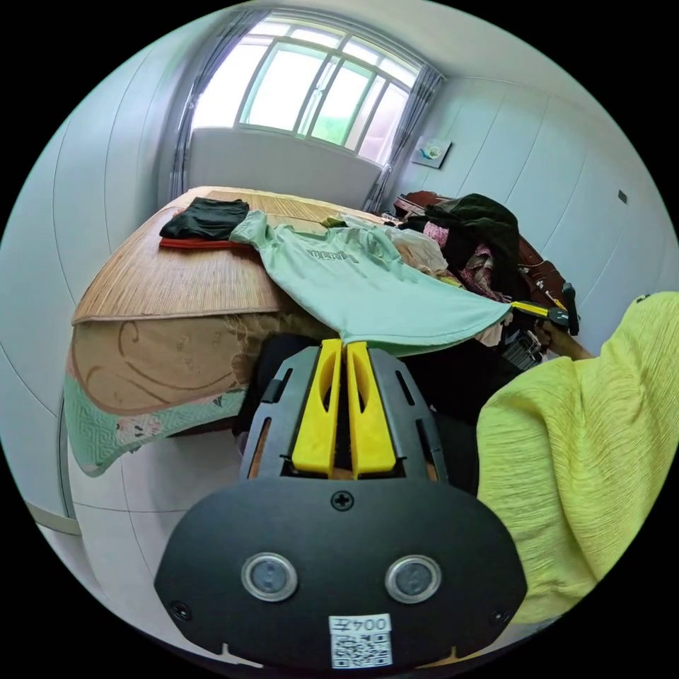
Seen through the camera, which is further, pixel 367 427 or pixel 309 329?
pixel 309 329

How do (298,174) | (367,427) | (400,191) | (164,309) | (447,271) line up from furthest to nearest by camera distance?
(400,191) → (298,174) → (447,271) → (164,309) → (367,427)

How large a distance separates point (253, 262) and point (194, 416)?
0.431 m

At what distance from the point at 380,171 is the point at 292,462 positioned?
3416 millimetres

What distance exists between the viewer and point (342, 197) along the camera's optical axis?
2369 millimetres

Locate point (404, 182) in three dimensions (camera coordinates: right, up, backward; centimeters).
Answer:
(95.2, 241.6, -227.9)

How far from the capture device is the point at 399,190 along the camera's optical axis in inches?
94.51

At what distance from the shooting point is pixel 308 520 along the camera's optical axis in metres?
0.041

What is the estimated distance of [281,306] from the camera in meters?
0.402

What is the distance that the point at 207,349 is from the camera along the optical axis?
32.6 cm

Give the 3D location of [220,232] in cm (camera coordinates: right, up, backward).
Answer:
(-37.9, 35.8, -50.0)

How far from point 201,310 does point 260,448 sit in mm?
354

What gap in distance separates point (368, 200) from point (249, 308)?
120.70 inches

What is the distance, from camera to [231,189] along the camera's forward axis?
1190 millimetres

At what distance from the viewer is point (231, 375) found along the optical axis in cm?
37.8

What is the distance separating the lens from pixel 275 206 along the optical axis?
105.0cm

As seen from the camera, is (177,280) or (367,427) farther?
(177,280)

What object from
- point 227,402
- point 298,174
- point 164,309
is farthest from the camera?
point 298,174

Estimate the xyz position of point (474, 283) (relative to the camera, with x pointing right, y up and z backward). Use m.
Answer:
(0.740, 0.342, -0.923)

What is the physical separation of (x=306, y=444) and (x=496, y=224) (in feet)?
4.293

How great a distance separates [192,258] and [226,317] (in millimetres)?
282

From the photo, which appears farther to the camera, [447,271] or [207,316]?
[447,271]

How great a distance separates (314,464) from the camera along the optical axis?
0.199ft
